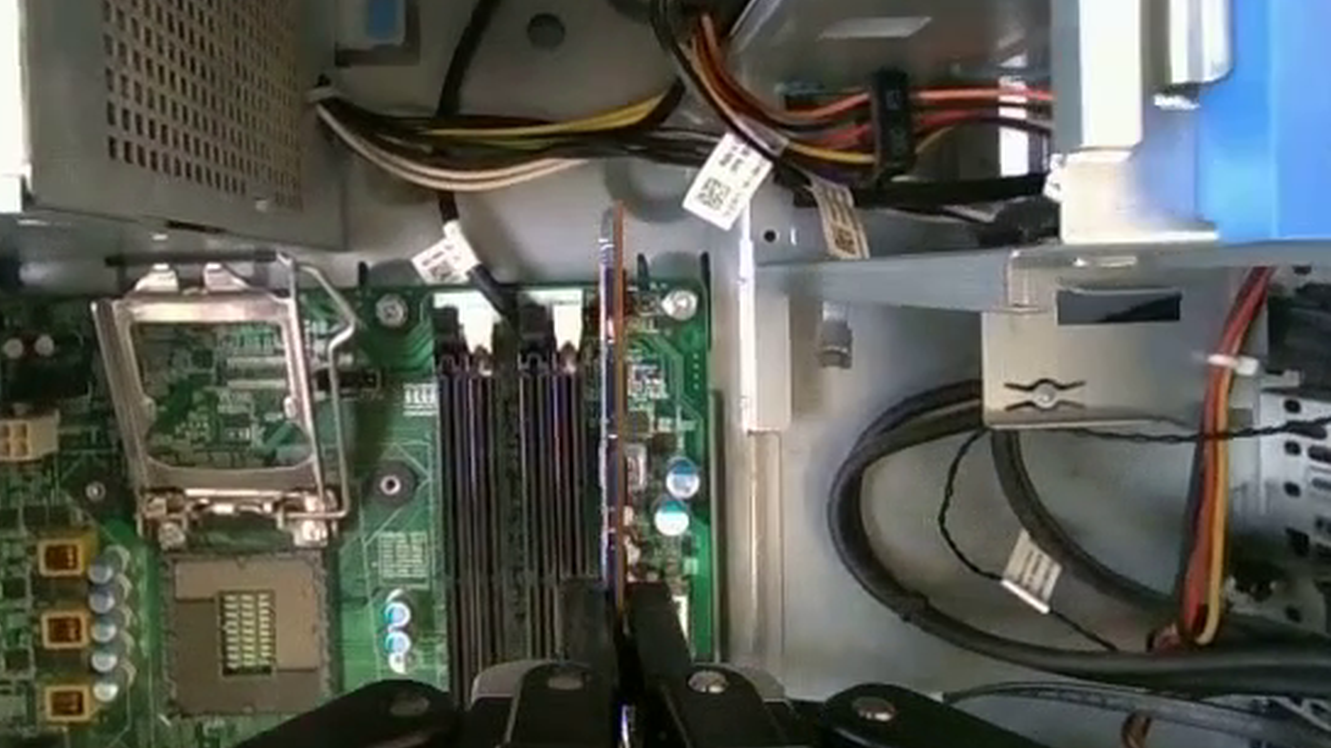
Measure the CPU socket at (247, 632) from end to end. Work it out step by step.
True size ≈ 4.0 cm
Endpoints: (247, 558), (247, 712)
Size in the image = 712 − 558 = 154 px
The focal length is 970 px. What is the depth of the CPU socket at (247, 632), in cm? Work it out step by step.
Distance = focal length × true size / size in the image = 970 × 4.0 / 154 = 25.2 cm
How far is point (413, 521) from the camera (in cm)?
24.2
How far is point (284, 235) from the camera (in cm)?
19.5
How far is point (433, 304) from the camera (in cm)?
24.0
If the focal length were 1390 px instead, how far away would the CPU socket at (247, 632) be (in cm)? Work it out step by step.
Distance = focal length × true size / size in the image = 1390 × 4.0 / 154 = 36.1 cm
